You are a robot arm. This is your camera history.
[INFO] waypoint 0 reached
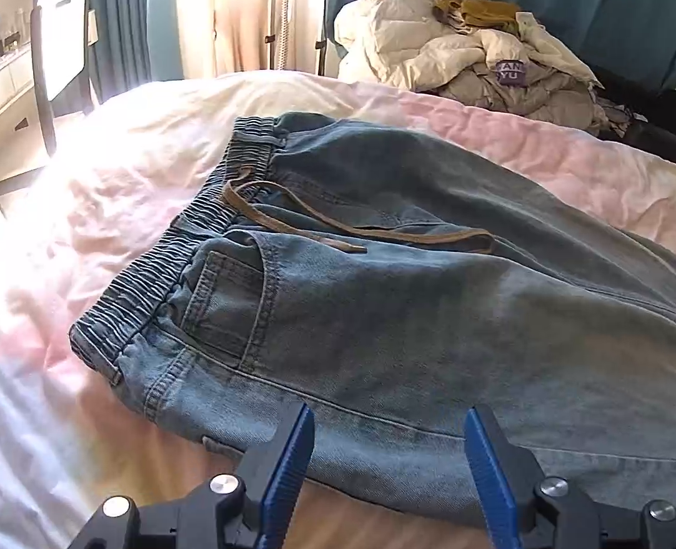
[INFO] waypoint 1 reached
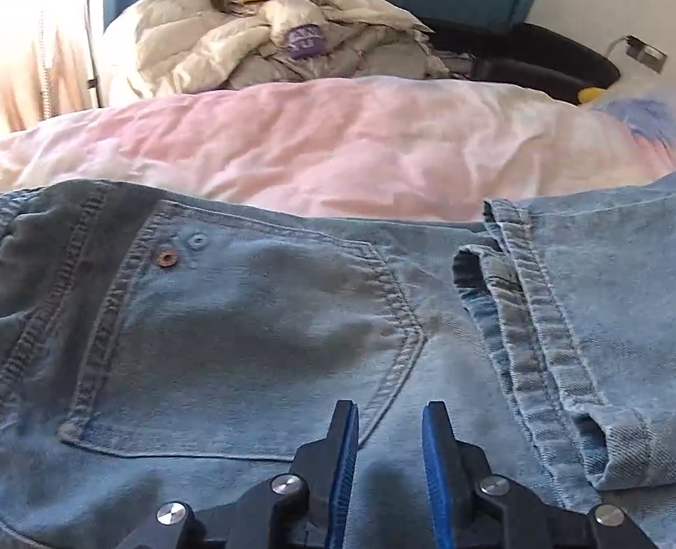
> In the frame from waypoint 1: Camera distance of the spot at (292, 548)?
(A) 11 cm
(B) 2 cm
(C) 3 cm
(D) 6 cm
(D)
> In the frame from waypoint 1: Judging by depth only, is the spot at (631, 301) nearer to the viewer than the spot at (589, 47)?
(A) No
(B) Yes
(B)
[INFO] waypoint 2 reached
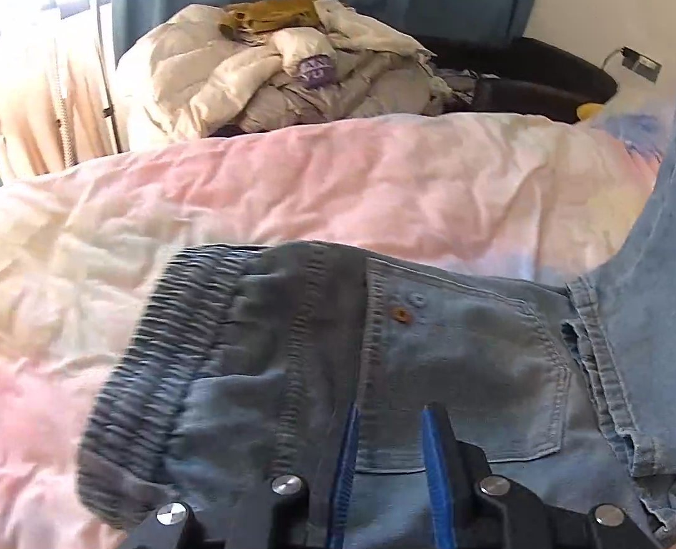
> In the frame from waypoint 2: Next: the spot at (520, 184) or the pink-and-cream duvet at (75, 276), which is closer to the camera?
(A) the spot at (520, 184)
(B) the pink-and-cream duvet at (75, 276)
(B)
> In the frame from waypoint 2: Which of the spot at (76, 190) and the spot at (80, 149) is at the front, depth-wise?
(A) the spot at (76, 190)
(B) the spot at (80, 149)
(A)
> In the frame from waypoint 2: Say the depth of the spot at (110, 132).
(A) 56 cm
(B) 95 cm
(B)
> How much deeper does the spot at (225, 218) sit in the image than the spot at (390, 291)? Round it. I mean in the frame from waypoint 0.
5 cm.
